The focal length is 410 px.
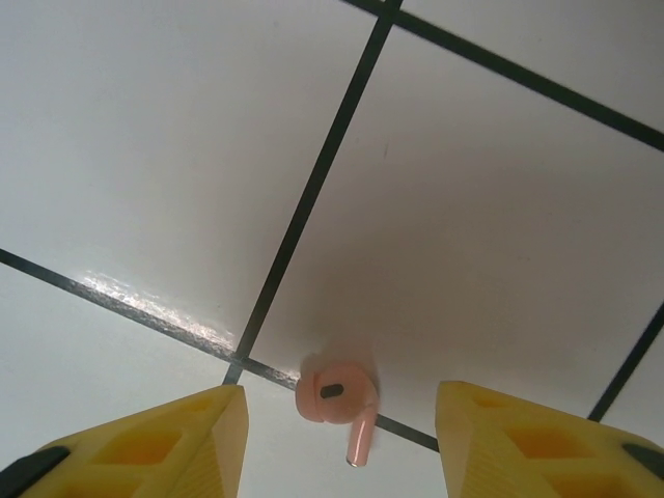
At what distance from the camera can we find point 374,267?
0.111 m

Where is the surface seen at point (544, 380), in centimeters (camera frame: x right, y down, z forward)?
(6.0, 3.6, 11.5)

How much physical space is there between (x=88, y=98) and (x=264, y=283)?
6.7 centimetres

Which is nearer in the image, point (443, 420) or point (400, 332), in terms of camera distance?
point (443, 420)

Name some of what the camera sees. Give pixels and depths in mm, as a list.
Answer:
- pink earbud [334,392]: 110 mm
- white tiled table [145,145]: 107 mm

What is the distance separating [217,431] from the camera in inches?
2.90

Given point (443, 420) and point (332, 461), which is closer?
point (443, 420)

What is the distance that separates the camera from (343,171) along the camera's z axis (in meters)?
0.106

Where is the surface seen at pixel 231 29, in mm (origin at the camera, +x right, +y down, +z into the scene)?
(-25, -55, 101)

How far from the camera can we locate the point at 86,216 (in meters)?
0.112

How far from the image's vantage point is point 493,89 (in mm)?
100

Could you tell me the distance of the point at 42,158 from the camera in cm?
10.9

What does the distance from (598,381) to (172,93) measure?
139 millimetres

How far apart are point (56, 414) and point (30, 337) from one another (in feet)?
0.084

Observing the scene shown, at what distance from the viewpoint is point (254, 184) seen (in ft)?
0.354

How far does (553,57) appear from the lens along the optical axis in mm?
98

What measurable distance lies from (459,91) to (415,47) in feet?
0.050
